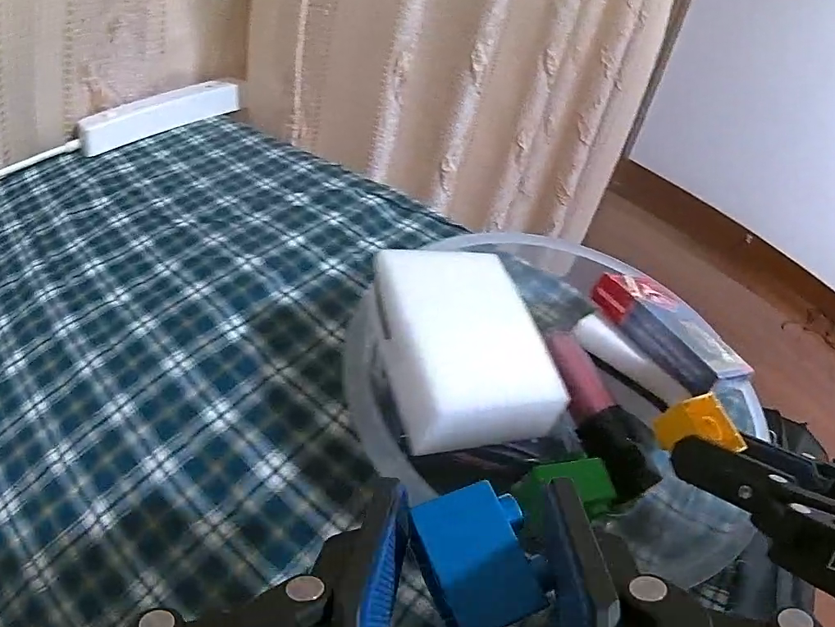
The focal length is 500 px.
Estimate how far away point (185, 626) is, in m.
0.067
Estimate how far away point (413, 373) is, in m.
0.177
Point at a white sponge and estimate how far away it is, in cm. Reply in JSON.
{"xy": [472, 371], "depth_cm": 18.2}
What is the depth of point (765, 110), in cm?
180.8
